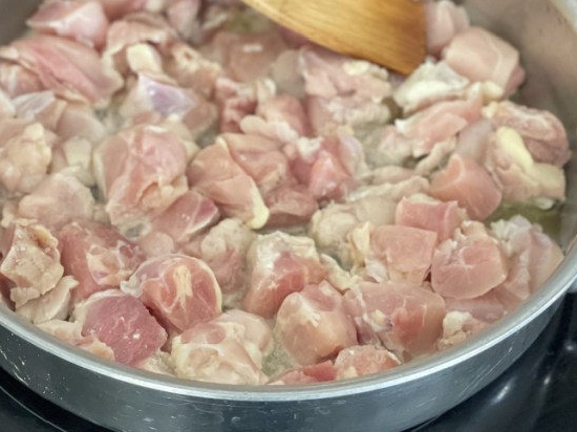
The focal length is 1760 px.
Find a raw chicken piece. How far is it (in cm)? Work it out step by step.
Position in the image: (64, 67)
Endpoints: (5, 44), (118, 90)
Span in the image = √((118 - 5)² + (90 - 44)²) = 122 px
True span ≈ 5.3 cm
Depth = focal length · true span / span in the image = 1760 · 5.3 / 122 = 76.5 cm
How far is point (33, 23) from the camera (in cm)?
78.1
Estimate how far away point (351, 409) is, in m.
0.612
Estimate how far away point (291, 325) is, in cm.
67.7
